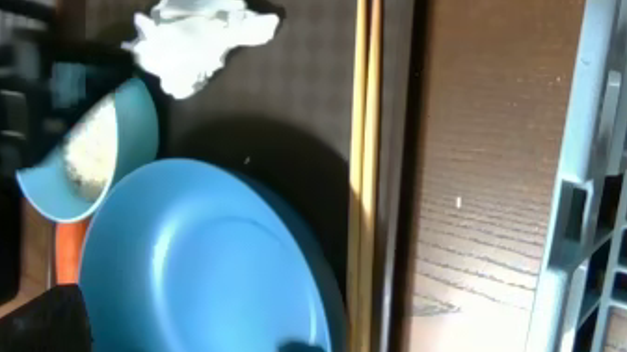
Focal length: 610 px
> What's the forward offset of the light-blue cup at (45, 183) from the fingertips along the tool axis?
30.6 cm
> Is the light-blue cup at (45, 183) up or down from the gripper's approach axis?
Down
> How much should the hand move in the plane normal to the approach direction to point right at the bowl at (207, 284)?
Left 11.5 cm, then down 19.8 cm
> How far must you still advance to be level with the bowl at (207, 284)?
24.4 cm
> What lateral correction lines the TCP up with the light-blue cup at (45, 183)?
Left 24.6 cm
